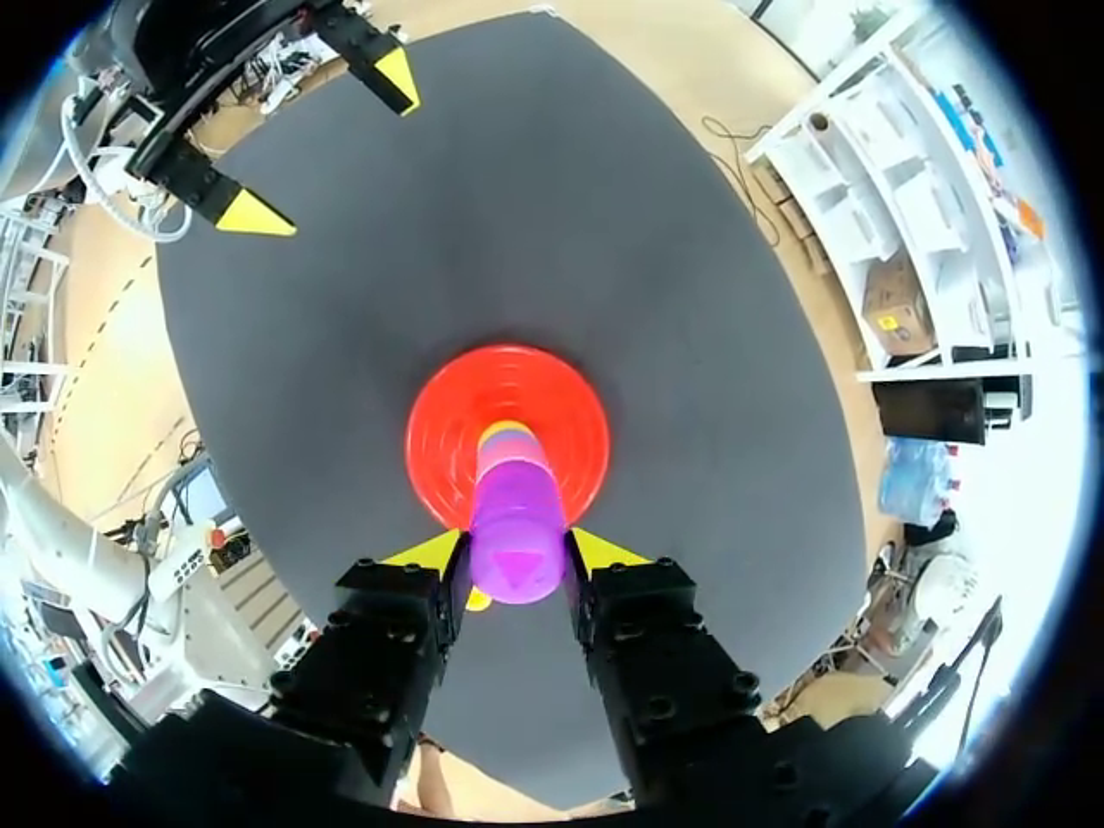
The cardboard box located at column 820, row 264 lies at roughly 107.4 centimeters from the camera.
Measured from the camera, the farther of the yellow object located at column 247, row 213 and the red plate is the red plate.
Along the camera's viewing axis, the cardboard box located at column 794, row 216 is 106.5 centimeters out.
